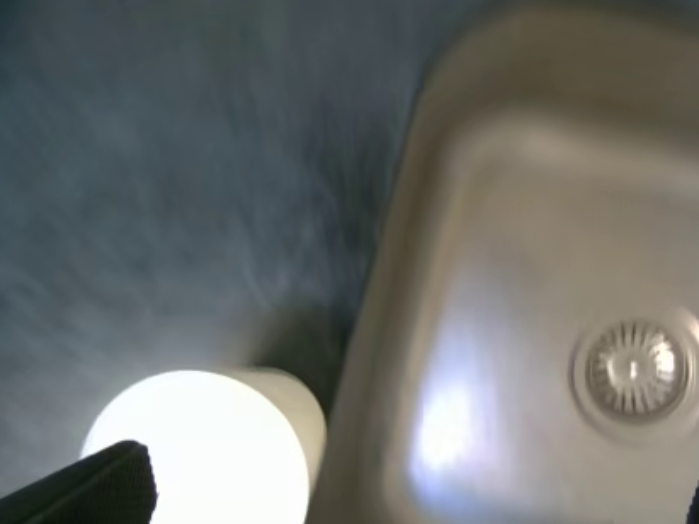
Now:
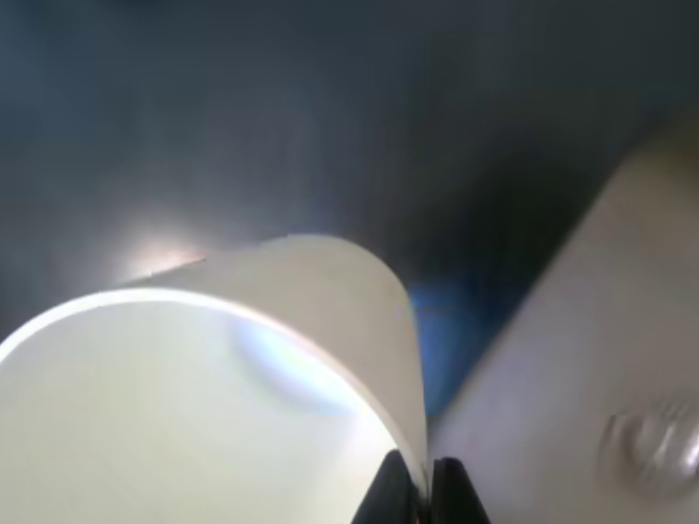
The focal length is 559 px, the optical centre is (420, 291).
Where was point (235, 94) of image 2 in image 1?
[42, 117]
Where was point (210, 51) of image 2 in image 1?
[8, 88]
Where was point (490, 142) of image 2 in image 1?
[283, 79]
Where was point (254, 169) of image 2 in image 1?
[79, 177]
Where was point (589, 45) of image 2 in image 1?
out of view
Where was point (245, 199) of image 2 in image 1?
[79, 208]
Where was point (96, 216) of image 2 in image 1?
out of view
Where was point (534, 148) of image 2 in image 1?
[324, 71]
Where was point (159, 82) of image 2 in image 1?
out of view
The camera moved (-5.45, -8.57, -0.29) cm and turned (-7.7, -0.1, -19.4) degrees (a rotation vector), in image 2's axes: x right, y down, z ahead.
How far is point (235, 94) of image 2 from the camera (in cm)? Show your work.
Match in image 1: (42, 117)
Lens distortion: small
Without the rotation = (42, 117) rotated by (7.7, 0.1, 19.4) degrees = (115, -95)
Shift in y = -95 - 94 = -189 px
Pixels from centre = -95 - 291 = -386 px
Depth = (focal length * move down - pixels from centre * move ahead) / shift = (559 * (-8.57) - (-386) * (-0.29)) / (-189) = (-4790.63 - 111.94) / (-189) = -4902.57 / (-189) = 25.9 cm
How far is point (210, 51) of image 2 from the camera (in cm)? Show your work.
Match in image 1: (8, 88)
Lens distortion: small
Without the rotation = (8, 88) rotated by (7.7, 0.1, 19.4) degrees = (88, -140)
Shift in y = -140 - 51 = -191 px
Pixels from centre = -140 - 291 = -431 px
Depth = (focal length * move down - pixels from centre * move ahead) / shift = (559 * (-8.57) - (-431) * (-0.29)) / (-191) = (-4790.63 - 124.99) / (-191) = -4915.62 / (-191) = 25.7 cm
